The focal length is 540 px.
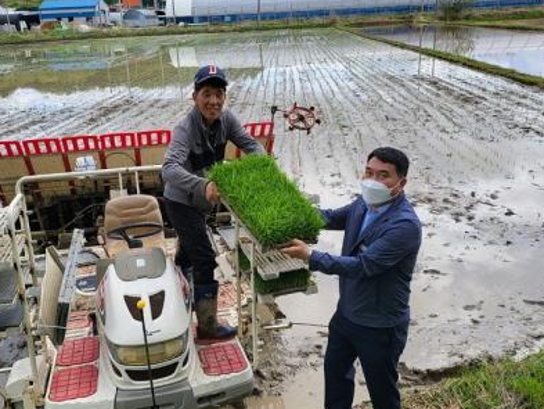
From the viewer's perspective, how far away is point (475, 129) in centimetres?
1209

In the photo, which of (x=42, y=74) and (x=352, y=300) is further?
(x=42, y=74)

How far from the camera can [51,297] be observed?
4.35 meters

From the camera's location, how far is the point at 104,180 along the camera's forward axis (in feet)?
21.5

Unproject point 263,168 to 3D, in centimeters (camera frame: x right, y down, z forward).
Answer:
(-6, -24, 356)

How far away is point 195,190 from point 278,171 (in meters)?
0.56

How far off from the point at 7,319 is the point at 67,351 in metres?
0.50

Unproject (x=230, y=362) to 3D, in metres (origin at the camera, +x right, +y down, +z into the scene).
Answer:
(-0.28, 1.05, 3.59)

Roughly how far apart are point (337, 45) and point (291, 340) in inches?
1142

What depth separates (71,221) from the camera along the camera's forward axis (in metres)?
6.02

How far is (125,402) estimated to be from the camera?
3141 millimetres

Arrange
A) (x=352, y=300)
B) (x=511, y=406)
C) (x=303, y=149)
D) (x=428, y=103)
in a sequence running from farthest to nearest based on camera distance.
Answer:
(x=428, y=103), (x=303, y=149), (x=511, y=406), (x=352, y=300)

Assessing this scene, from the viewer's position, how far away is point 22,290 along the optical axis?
136 inches

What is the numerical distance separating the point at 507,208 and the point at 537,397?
457 cm

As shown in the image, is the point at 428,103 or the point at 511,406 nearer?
the point at 511,406

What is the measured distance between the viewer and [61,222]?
6518 mm

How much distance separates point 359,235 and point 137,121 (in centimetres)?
1162

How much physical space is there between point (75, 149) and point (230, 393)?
445 centimetres

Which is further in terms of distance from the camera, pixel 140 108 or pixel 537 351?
pixel 140 108

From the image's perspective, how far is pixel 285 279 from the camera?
3.57 meters

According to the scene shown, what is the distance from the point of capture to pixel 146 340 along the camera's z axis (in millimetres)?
3012

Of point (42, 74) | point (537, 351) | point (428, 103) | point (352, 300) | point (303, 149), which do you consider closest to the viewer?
point (352, 300)

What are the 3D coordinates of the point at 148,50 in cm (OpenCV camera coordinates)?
(-737, -918, 3213)
